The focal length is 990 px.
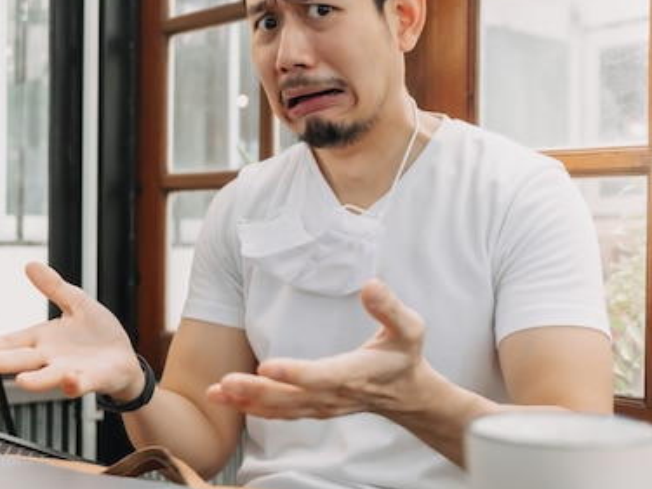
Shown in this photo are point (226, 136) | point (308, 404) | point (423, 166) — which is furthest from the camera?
point (226, 136)

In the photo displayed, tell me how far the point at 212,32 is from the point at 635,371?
1263mm

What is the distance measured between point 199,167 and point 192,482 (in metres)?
1.58

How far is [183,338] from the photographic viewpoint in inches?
53.2

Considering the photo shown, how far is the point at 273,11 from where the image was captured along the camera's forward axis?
1289mm

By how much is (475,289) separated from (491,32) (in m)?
0.63

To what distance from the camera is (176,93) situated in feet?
7.67

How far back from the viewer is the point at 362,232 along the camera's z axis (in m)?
1.21

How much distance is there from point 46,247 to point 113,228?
0.55 feet

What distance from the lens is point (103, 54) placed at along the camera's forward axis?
2361mm

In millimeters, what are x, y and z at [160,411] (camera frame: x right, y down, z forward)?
(-197, 199, 1191)

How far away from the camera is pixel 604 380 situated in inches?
40.9

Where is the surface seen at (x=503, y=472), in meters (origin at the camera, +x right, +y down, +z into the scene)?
(0.08, 0.10, 0.42)

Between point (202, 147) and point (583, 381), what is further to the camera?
point (202, 147)

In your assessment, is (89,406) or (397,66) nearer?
(397,66)

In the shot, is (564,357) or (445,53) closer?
(564,357)

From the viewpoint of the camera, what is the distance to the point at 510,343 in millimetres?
1085

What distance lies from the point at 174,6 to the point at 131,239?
1.85 ft

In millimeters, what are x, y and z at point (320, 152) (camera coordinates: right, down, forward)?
(-7, -124, 1331)

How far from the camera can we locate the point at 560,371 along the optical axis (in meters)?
1.02

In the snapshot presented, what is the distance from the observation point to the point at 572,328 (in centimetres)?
105

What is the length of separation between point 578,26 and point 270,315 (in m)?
0.67

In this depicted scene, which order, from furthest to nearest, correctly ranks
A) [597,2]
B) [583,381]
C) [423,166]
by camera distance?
[597,2] > [423,166] > [583,381]
